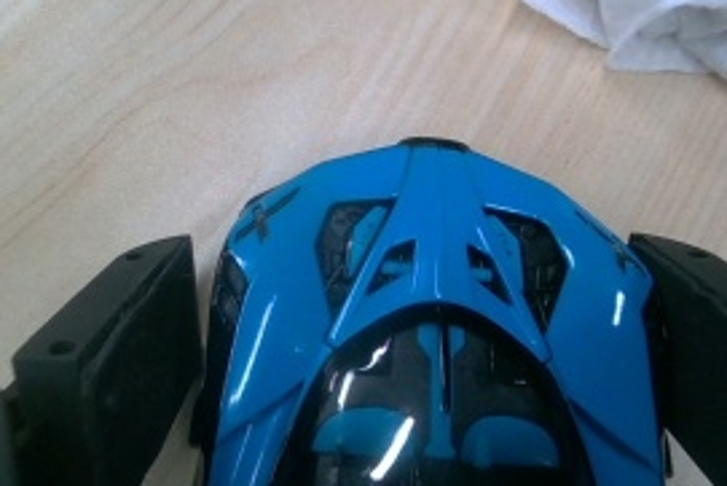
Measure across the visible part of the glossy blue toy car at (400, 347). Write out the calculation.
Real size ~ 5.7 cm
Edge pixels: (210, 347), (647, 347)
Size in pixels = 647 - 210 = 437 px
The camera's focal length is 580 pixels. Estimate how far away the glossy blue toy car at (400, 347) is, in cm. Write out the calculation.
Distance from the camera = focal length * real size / size in pixels = 580 * 5.7 / 437 = 7.6 cm
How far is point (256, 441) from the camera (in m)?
0.068
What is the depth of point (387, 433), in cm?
6.8
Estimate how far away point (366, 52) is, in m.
0.123
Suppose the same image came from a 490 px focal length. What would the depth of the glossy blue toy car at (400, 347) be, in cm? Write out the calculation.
Distance from the camera = focal length * real size / size in pixels = 490 * 5.7 / 437 = 6.4 cm
